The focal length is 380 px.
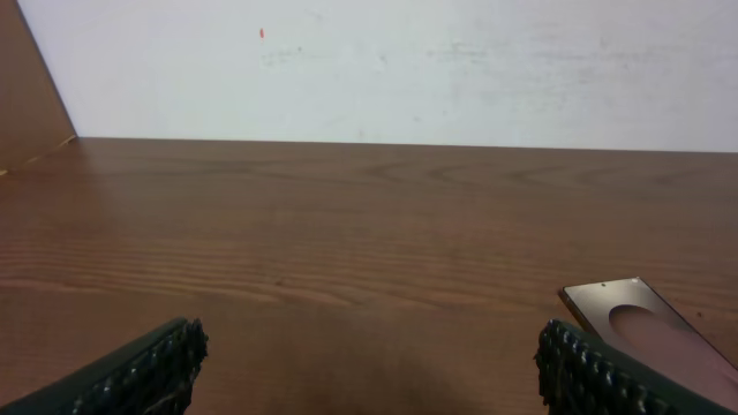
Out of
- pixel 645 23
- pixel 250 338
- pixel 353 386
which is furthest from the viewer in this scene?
pixel 645 23

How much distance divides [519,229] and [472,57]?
26.4 centimetres

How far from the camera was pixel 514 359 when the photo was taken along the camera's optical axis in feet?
0.898

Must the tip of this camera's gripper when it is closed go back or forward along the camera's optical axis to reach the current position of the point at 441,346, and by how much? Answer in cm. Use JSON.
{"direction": "forward", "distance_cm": 18.8}

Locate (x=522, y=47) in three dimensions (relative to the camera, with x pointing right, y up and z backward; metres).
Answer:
(0.208, 0.221, -0.514)

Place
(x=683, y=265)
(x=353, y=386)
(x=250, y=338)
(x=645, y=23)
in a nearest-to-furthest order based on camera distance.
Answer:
(x=353, y=386) < (x=250, y=338) < (x=683, y=265) < (x=645, y=23)

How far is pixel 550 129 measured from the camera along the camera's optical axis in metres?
0.572

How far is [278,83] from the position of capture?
564 mm

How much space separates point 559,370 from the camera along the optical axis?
9.0 centimetres

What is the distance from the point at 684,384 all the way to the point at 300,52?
1.797 ft

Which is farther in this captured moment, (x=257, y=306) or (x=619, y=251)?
(x=619, y=251)

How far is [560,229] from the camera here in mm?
407

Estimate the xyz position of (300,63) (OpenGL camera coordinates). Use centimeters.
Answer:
(-10.5, 21.1, -54.7)

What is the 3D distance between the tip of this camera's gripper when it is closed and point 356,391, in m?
0.182

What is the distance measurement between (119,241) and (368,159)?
12.80 inches

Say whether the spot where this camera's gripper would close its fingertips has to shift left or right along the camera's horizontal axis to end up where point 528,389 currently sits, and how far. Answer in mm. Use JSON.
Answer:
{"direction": "right", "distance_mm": 108}

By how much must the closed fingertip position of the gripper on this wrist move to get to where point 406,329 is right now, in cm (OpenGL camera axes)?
(2.8, -6.2, -20.1)

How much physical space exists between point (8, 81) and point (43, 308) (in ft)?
1.374

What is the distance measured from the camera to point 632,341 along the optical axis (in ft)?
0.915

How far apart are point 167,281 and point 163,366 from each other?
0.960 feet

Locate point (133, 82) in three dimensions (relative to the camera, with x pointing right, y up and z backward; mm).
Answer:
(-375, 197, -583)

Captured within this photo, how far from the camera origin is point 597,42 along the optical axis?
0.503 m

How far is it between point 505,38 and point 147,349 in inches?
21.80

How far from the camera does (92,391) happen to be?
0.063 m

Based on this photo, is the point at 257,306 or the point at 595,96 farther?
the point at 595,96

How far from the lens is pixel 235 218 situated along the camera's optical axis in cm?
42.7

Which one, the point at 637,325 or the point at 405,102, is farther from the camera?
the point at 405,102
